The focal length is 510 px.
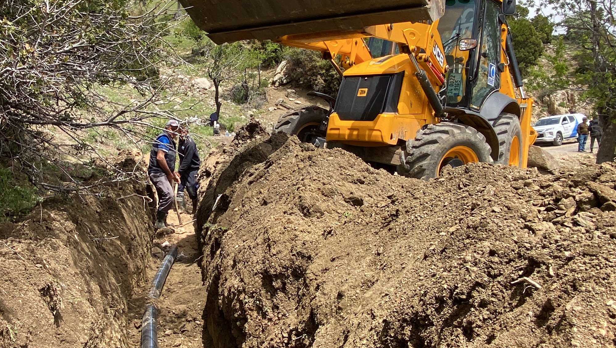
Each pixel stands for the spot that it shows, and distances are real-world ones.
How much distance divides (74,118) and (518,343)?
15.1ft

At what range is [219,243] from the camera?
619cm

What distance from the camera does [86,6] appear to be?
16.6 ft

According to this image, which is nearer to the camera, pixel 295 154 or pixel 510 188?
pixel 510 188

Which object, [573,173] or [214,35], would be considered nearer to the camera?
[573,173]

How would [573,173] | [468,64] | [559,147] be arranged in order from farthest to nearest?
[559,147] → [468,64] → [573,173]

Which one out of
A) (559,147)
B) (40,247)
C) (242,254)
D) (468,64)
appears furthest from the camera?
(559,147)

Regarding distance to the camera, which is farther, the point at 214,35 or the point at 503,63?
the point at 503,63

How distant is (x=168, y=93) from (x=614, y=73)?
1019 centimetres

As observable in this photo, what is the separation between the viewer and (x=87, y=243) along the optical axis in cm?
520

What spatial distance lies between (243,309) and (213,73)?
16.0 meters

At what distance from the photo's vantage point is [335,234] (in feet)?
14.5

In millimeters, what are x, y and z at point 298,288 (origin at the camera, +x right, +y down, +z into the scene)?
(-90, 887, 4031)

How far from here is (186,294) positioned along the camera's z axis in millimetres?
6361

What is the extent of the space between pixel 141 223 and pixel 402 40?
4569mm

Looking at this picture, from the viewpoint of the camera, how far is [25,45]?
3.77 metres

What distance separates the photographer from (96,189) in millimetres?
5975

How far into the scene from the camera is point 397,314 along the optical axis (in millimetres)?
2954

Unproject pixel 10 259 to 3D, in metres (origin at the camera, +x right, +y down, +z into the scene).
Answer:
(-2.26, 0.65, 3.58)

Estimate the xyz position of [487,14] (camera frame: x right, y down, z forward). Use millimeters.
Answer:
(2418, -2207, 7600)

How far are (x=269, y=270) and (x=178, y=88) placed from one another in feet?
9.16

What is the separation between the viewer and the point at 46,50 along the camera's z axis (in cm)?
432

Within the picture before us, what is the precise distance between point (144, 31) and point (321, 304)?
13.2 feet
